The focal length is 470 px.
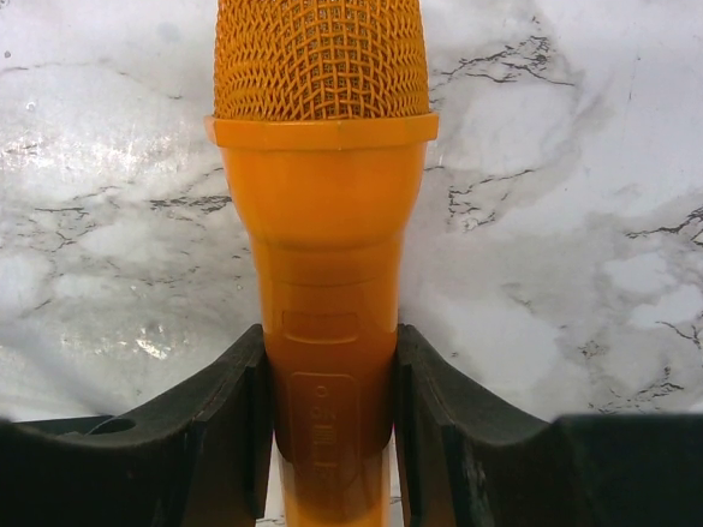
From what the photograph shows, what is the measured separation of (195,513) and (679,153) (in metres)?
0.169

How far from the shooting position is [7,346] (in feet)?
0.481

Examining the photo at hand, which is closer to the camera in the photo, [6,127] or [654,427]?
[654,427]

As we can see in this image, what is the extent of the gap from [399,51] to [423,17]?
0.052 metres

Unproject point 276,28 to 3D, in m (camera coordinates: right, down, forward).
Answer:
(-0.013, -0.042, 0.085)

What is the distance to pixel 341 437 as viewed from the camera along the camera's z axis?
11.6 cm

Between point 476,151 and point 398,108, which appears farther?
point 476,151

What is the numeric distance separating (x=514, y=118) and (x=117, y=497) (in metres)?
0.138

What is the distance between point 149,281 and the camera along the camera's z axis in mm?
145

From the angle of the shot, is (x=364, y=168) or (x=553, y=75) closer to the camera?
(x=364, y=168)

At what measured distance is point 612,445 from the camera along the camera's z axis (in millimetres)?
32

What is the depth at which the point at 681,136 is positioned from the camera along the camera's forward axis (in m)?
0.149

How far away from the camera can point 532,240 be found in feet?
0.502

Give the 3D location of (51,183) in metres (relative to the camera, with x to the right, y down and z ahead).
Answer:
(-0.087, -0.023, 0.136)

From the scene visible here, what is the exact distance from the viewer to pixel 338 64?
86 mm

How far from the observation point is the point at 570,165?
0.148m

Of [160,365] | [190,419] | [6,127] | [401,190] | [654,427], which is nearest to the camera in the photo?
[654,427]

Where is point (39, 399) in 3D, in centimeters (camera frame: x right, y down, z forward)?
(-10.2, 4.4, 15.2)

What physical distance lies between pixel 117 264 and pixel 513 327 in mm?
130

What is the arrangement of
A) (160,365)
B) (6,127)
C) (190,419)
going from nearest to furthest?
(190,419), (6,127), (160,365)

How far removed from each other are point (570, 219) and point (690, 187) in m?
0.042

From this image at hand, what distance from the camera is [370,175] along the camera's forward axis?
9.1 centimetres
